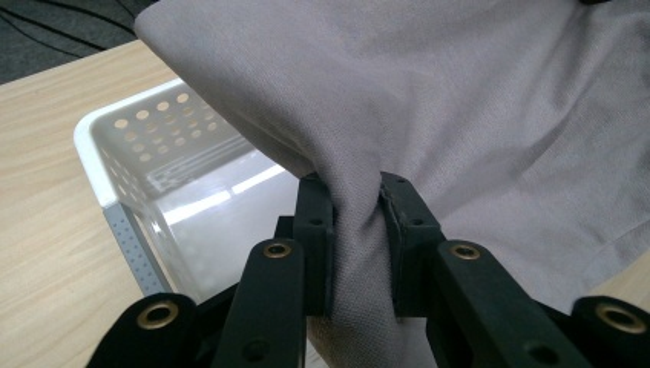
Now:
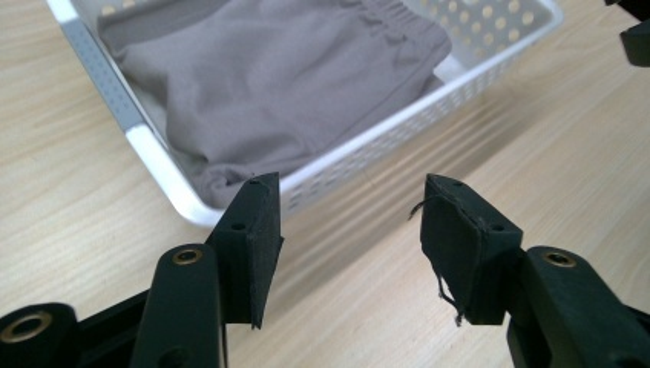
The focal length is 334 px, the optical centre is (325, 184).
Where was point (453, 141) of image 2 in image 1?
hidden
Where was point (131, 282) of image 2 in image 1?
out of view
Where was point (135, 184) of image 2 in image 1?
hidden
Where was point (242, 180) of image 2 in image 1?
hidden
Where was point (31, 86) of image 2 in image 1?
[64, 210]
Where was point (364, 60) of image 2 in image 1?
hidden
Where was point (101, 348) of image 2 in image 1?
on the gripper
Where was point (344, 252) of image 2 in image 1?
out of view
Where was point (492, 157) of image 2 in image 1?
hidden
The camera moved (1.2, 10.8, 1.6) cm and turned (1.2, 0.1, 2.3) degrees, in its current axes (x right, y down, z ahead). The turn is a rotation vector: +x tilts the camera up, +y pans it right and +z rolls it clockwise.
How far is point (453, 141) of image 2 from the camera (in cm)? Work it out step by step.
Same point in image 1: hidden, so can't triangulate
Depth by eye ≈ 28.1 cm
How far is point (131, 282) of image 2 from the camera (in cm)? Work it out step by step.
Same point in image 1: out of view, so can't triangulate
Depth by eye ≈ 20.4 cm
